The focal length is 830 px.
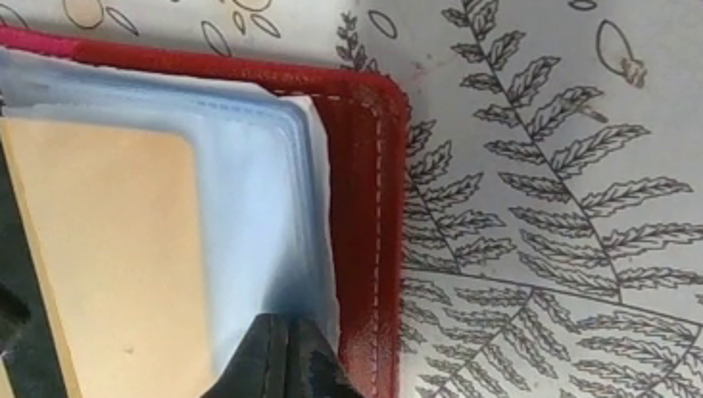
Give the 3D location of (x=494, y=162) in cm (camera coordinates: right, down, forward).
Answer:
(2.1, -0.5, 12.4)

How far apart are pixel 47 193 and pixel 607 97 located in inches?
3.75

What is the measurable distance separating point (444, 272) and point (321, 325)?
0.02m

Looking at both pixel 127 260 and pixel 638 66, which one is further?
pixel 127 260

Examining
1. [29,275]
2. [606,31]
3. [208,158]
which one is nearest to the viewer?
[606,31]

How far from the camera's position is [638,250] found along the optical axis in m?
0.12

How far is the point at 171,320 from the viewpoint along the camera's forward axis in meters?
0.15

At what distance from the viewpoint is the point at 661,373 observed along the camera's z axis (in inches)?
5.10

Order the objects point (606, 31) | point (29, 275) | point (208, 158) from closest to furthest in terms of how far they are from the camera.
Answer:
point (606, 31)
point (208, 158)
point (29, 275)

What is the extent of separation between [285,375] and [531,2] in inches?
2.31

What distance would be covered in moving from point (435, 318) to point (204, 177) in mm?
46

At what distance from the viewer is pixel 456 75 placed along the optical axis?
0.394 feet

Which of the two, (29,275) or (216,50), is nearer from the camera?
(216,50)

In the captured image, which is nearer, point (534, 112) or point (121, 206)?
point (534, 112)

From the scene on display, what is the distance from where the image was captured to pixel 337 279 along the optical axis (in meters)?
0.14

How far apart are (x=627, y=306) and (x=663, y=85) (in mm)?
35

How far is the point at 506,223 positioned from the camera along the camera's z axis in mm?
128

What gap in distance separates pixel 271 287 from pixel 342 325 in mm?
16

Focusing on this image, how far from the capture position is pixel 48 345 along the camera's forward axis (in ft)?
0.55

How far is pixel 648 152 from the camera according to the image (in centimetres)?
11.4

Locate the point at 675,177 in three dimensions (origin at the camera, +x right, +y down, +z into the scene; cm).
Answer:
(4.3, -0.3, 11.4)

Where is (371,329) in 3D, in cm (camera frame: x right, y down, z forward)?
(0.3, 2.3, 14.6)

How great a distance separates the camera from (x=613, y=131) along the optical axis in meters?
0.11
